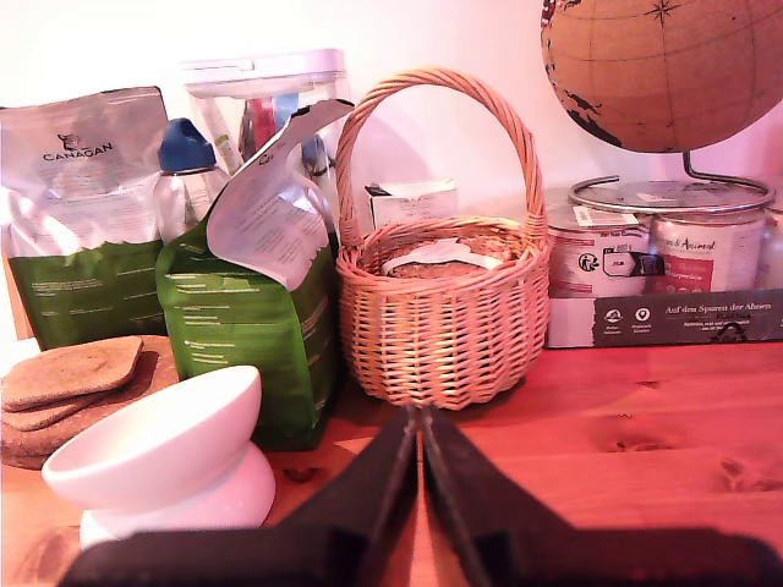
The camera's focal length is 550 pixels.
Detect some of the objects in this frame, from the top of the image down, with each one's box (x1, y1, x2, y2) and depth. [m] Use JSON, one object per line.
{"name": "brown globe", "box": [542, 0, 783, 153], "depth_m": 0.488}
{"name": "wicker basket", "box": [336, 67, 549, 410], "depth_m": 0.406}
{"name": "green pet food bag", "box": [0, 87, 168, 350], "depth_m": 0.523}
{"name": "green pet food bag", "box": [157, 100, 351, 450], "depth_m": 0.369}
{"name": "bottle with blue cap", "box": [153, 119, 229, 243], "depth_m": 0.437}
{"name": "small white box", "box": [366, 180, 458, 229], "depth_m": 0.602}
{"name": "tin can", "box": [548, 205, 650, 297], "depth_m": 0.504}
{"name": "tin can", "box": [648, 210, 765, 294], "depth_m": 0.478}
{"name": "cardboard tray", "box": [546, 290, 783, 349], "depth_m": 0.484}
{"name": "brown cork coaster", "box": [1, 335, 179, 468], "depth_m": 0.468}
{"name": "brown cork coaster", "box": [2, 336, 142, 411], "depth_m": 0.448}
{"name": "white tilted bowl", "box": [42, 366, 274, 547], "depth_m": 0.283}
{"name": "brown cork coaster", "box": [1, 391, 110, 432], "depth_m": 0.418}

